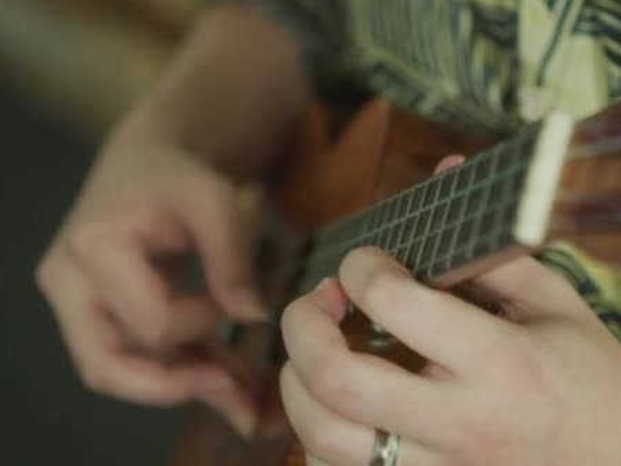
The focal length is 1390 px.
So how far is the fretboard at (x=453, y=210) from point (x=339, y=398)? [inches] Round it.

~3 in

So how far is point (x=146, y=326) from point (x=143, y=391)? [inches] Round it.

~1 in

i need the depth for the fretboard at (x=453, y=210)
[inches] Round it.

Around 18 in.

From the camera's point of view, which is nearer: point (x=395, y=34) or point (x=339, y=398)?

Point (x=339, y=398) is nearer the lens.

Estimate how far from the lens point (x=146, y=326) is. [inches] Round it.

I'd say 25 in.

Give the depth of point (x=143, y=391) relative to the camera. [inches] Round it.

25 in.

